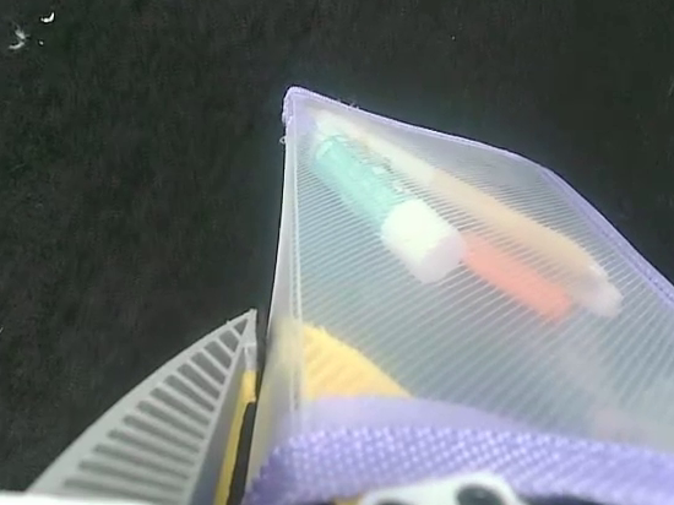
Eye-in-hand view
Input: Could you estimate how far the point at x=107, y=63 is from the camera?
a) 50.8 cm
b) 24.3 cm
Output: b
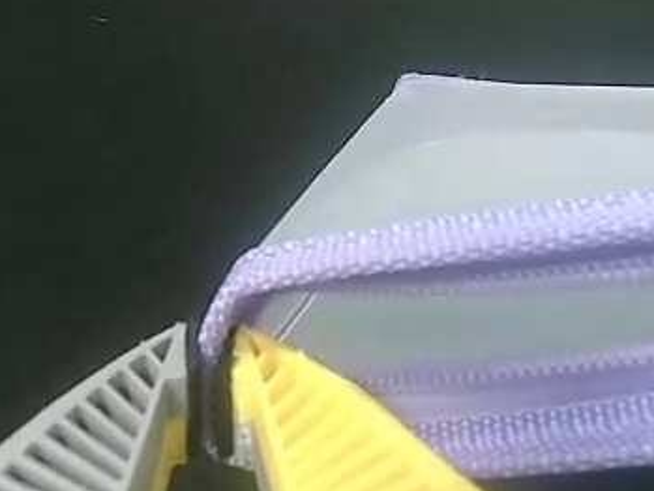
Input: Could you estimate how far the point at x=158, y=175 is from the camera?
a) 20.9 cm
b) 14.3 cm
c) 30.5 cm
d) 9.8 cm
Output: c
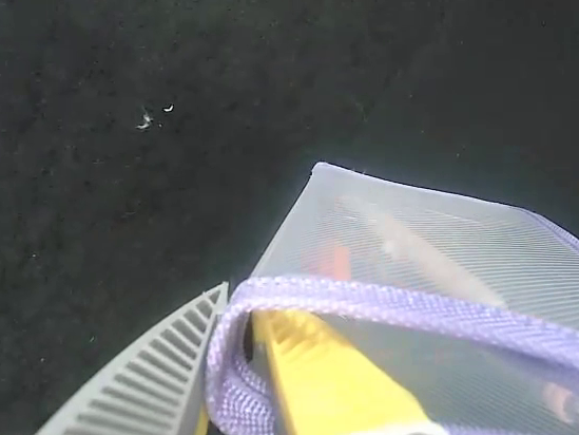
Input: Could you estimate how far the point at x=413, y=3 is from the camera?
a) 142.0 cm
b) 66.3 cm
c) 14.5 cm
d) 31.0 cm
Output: d
